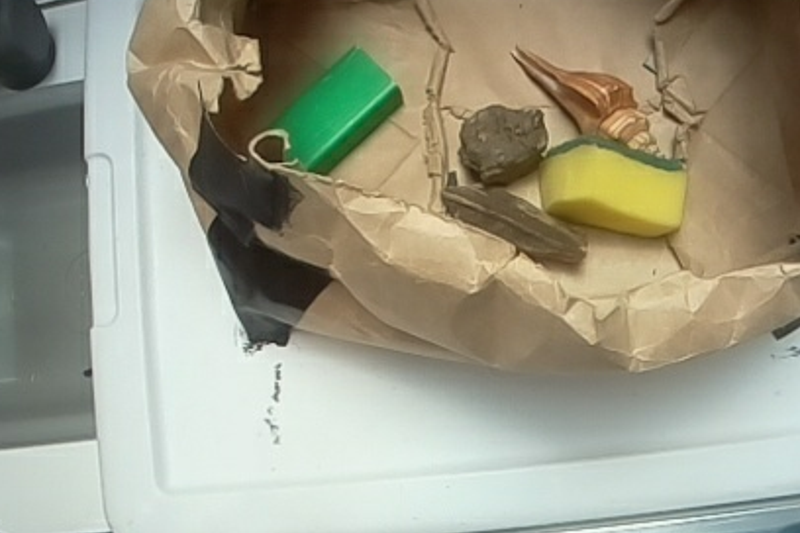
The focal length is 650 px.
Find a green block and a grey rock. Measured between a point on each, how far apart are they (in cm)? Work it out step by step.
Green block: pixel (340, 108), depth ≈ 28.4 cm
Grey rock: pixel (500, 142), depth ≈ 27.5 cm
Difference across the image ≈ 7.3 cm
Depth difference = 28.4 - 27.5 = 0.9 cm
Distance = √(difference across the image² + depth difference²) = √(7.3² + 0.9²) = 7.4 cm
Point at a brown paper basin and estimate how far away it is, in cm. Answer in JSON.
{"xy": [481, 298], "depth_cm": 18.5}
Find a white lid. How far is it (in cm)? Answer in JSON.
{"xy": [538, 428], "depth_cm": 28.8}
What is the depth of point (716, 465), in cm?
28.4
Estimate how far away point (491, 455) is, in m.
0.288
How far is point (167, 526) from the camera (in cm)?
28.9
